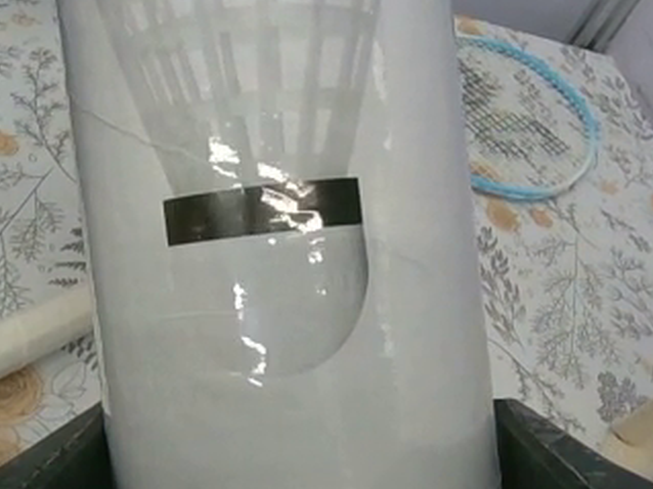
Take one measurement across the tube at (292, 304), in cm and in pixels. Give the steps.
Real size ≈ 5.6 cm
Edge pixels: (94, 327), (479, 284)
Size in pixels = √((479 − 94)² + (327 − 284)²) = 387 px
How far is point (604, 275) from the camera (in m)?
0.628
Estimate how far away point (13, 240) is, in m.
0.449
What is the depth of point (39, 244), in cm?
45.3
